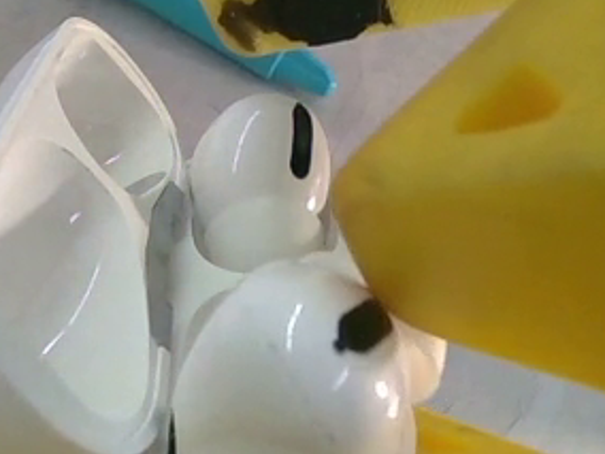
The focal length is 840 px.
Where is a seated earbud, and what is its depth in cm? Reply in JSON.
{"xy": [290, 395], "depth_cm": 5.7}
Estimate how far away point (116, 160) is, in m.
0.09
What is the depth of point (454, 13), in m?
0.10
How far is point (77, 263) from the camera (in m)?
0.07
